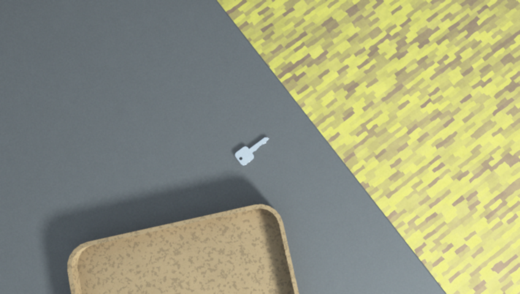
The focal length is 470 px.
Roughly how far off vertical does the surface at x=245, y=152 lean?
90°

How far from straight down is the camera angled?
7°

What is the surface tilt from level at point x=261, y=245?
0°

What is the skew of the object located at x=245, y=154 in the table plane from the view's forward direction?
54°

